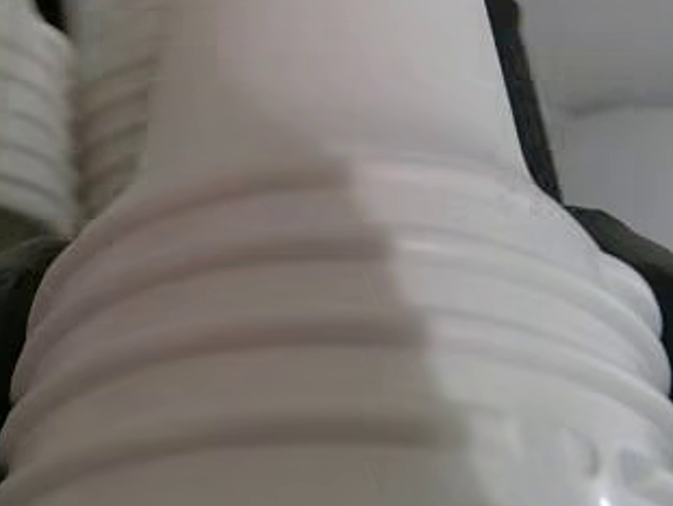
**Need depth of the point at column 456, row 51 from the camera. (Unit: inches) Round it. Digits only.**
3

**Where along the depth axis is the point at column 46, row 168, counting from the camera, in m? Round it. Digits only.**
0.09

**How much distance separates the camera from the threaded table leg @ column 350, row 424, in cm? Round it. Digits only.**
5

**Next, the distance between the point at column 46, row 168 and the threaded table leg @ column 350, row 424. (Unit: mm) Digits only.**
53

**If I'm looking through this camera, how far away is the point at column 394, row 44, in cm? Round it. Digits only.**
7

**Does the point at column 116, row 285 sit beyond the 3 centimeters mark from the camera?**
Yes

